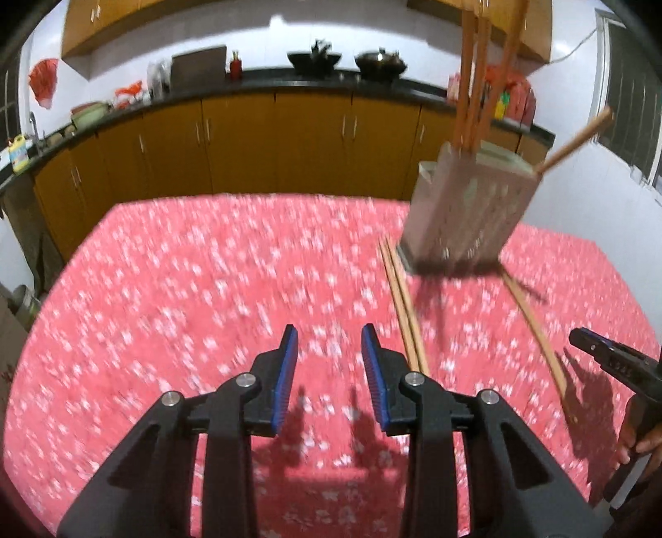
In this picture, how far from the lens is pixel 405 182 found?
1.42m

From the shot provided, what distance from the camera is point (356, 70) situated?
52.65 inches

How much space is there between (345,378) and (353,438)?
48mm

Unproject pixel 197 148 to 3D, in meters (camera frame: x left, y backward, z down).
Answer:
(0.715, -1.120, -0.651)

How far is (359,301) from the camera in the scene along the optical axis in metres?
0.24

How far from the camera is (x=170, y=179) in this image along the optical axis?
1.21 meters

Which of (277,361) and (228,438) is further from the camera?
(277,361)

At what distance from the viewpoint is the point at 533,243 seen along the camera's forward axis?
1.195ft

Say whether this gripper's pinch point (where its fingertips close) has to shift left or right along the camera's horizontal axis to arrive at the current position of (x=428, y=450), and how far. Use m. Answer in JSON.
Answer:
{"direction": "right", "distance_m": 0.025}

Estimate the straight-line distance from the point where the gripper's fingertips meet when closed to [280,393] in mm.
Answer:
57

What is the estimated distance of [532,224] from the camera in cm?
155.1

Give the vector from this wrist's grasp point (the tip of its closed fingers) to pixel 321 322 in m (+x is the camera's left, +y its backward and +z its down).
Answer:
(0.007, -0.087, 0.011)

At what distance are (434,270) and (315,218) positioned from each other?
0.542 feet

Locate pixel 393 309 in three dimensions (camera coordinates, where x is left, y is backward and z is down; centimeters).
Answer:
(-6.0, -23.5, 3.7)

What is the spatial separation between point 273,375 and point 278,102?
1.30 metres

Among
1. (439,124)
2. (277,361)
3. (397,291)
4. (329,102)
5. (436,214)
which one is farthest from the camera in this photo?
(439,124)

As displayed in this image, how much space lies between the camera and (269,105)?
103.6 centimetres

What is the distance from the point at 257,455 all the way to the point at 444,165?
260 millimetres

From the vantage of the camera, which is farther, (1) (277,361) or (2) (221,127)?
(2) (221,127)

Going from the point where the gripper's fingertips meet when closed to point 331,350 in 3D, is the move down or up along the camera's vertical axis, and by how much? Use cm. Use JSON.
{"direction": "down", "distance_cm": 3.0}

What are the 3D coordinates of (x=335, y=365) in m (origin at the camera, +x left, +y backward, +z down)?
(-0.004, -0.189, 0.075)

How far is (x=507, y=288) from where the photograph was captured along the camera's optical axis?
10.54 inches

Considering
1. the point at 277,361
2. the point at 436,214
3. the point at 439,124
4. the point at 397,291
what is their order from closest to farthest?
the point at 277,361 → the point at 436,214 → the point at 397,291 → the point at 439,124

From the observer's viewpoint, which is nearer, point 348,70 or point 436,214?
point 436,214

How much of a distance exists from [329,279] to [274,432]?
7.75 inches

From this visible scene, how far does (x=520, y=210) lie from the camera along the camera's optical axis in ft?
0.71

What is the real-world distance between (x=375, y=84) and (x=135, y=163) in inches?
57.89
